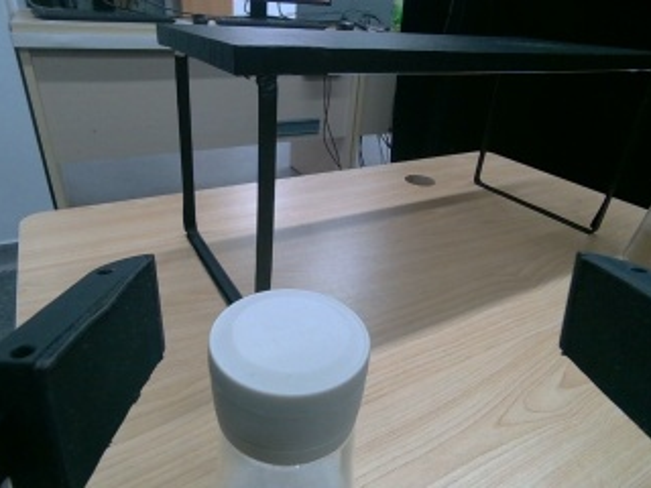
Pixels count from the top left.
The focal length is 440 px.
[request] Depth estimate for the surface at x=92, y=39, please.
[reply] ~145 cm
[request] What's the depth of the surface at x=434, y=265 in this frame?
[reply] ~61 cm
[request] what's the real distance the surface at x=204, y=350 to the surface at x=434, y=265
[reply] ~33 cm
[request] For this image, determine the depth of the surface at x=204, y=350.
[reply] ~42 cm
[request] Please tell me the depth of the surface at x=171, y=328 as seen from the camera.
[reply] ~44 cm
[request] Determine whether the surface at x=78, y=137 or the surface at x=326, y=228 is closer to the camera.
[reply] the surface at x=326, y=228
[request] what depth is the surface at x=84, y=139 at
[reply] ~161 cm
